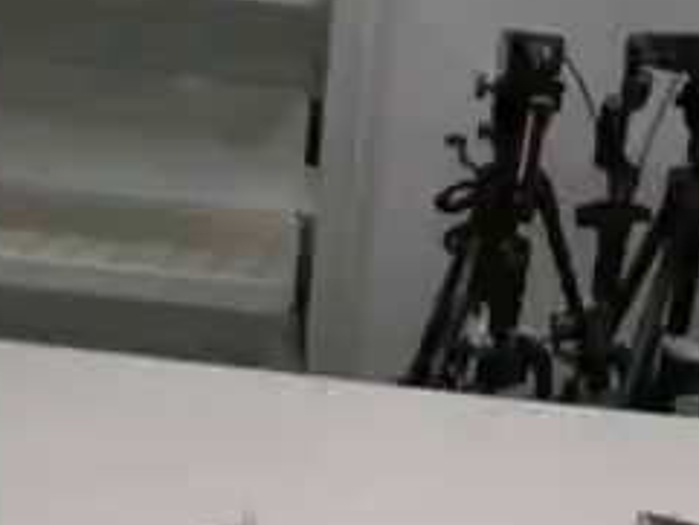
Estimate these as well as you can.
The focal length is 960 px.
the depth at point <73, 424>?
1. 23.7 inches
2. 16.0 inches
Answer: 1. 23.7 inches
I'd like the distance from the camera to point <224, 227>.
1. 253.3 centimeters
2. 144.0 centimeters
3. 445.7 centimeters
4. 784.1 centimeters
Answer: 2. 144.0 centimeters
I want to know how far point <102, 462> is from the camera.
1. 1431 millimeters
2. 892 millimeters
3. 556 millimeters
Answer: 3. 556 millimeters
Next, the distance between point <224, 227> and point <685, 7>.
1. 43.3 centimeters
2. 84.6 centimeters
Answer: 2. 84.6 centimeters
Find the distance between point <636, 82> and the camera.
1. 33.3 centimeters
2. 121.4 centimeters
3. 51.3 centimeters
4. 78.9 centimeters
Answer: 2. 121.4 centimeters
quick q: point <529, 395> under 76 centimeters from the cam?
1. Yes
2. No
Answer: 2. No
